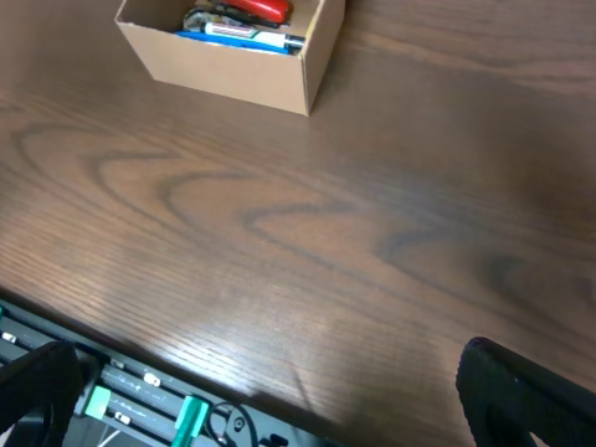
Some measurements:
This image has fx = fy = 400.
Straight-line distance, gripper fingertips to the box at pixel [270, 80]? (in inches) Round it.
Answer: 13 inches
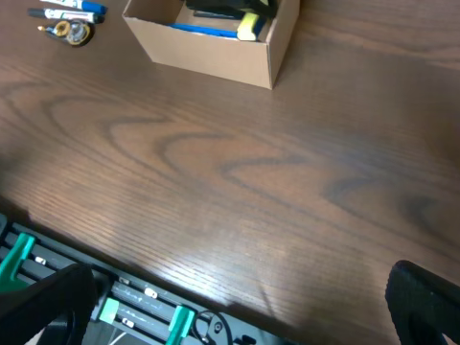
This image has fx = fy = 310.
Straight-line distance, gripper fingertips to the box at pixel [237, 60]? (in inches) Round it.
Answer: 14 inches
